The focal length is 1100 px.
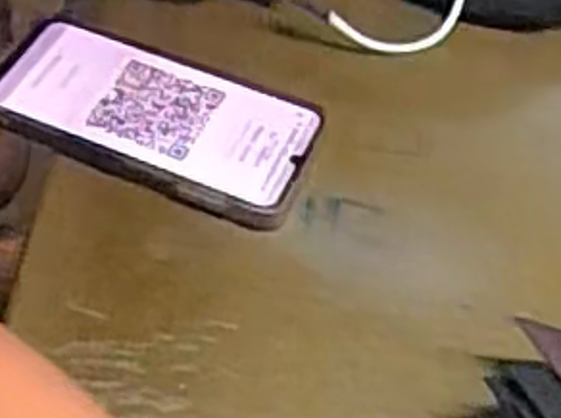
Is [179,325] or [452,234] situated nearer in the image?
[179,325]

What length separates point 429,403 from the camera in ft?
1.478

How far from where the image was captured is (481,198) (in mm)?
544

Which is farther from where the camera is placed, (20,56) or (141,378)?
(20,56)

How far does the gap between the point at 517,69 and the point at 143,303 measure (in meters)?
0.255

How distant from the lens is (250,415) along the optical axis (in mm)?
436

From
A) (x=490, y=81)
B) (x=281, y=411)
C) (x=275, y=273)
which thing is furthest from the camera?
(x=490, y=81)

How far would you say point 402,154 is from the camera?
0.559 meters

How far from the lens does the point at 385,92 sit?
584 millimetres

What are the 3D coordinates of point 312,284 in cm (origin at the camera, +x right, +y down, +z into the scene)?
(1.4, 3.3, 48.5)

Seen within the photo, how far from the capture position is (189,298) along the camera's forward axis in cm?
46.9

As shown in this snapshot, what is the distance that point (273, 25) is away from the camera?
0.595 meters

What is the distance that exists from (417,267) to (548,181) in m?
0.091

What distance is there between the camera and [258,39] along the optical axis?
0.600 meters

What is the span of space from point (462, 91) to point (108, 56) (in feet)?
0.613

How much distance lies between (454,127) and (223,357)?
196 mm

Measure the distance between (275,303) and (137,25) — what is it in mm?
224

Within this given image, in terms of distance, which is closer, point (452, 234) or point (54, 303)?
point (54, 303)

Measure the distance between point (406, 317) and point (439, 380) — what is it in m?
0.034

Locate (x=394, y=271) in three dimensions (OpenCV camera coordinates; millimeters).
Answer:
(51, 28, 502)

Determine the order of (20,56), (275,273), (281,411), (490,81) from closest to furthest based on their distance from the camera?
(281,411) < (275,273) < (20,56) < (490,81)

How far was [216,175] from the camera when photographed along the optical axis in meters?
0.503

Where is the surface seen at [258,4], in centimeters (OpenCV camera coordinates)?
(-1.2, -11.0, 59.1)
